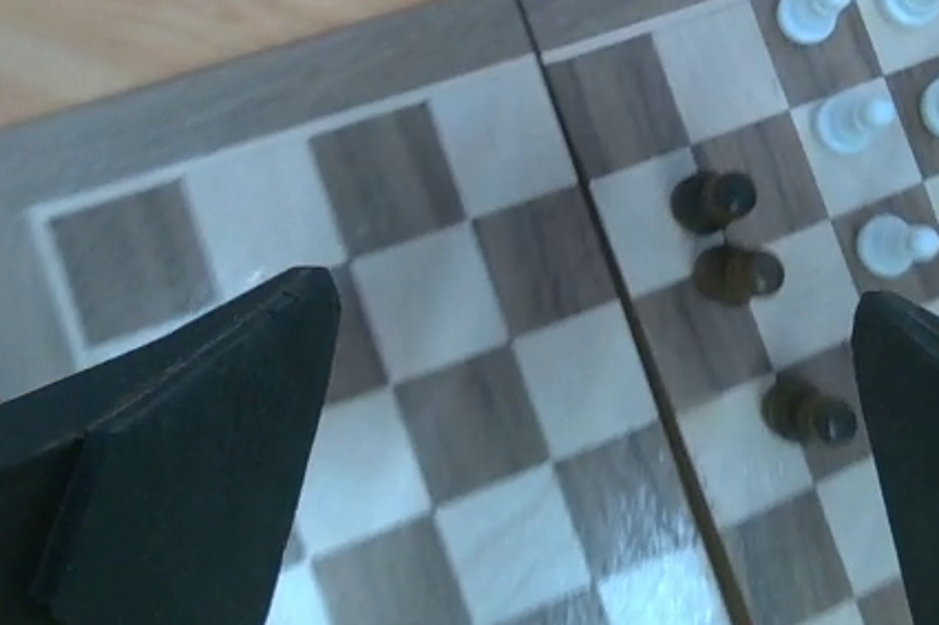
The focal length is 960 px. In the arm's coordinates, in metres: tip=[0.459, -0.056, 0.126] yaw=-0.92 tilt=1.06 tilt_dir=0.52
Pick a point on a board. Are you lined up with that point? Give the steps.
Board: at (575, 544)
Where the gripper would land if it went straight down: (517, 318)
Offset right in the picture ≈ 0.016 m
Offset up in the picture ≈ -0.054 m
Picture right, in the arm's axes = (cos(yaw), sin(yaw)) = (cos(-0.92), sin(-0.92)) = (0.606, -0.796)
Picture up, in the arm's axes = (-sin(yaw), cos(yaw)) = (0.796, 0.606)
Move = offset right * picture right + offset up * picture up = 0.016 * (0.606, -0.796) + (-0.054) * (0.796, 0.606) = (-0.033, -0.045) m
Target = tip + move = (0.459, -0.056) + (-0.033, -0.045) = (0.426, -0.101) m
Length of the move = sqrt((-0.033)^2 + (-0.045)^2) = 0.056 m
Lined up (within 0.02 m)? 0.056 >= 0.02, so no
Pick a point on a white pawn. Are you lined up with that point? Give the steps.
White pawn: at (809, 7)
Where the gripper would land if it went straight down: (517, 318)
Offset right in the picture ≈ 0.069 m
Offset up in the picture ≈ 0.079 m
Picture right, in the arm's axes = (cos(yaw), sin(yaw)) = (cos(-0.92), sin(-0.92)) = (0.606, -0.796)
Picture up, in the arm's axes = (-sin(yaw), cos(yaw)) = (0.796, 0.606)
Move = offset right * picture right + offset up * picture up = 0.069 * (0.606, -0.796) + 0.079 * (0.796, 0.606) = (0.105, -0.007) m
Target = tip + move = (0.459, -0.056) + (0.105, -0.007) = (0.564, -0.063) m
Length of the move = sqrt(0.105^2 + (-0.007)^2) = 0.105 m
Lined up (within 0.02 m)? 0.105 >= 0.02, so no
